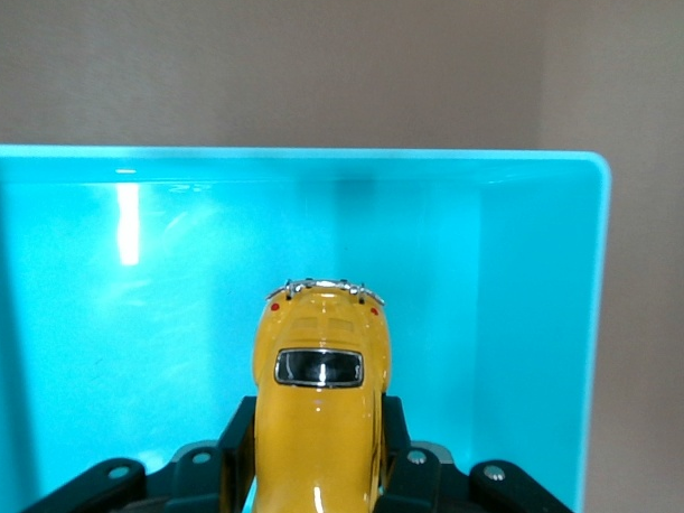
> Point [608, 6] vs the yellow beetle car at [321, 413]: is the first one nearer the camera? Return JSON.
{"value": false}
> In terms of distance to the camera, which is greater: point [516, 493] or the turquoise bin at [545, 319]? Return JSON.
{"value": "turquoise bin at [545, 319]"}
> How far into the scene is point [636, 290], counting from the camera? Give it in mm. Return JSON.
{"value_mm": 313}
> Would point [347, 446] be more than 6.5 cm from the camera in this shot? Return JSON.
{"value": true}
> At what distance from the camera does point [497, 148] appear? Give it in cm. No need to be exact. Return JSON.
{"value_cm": 27}
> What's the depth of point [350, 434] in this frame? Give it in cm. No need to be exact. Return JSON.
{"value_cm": 13}
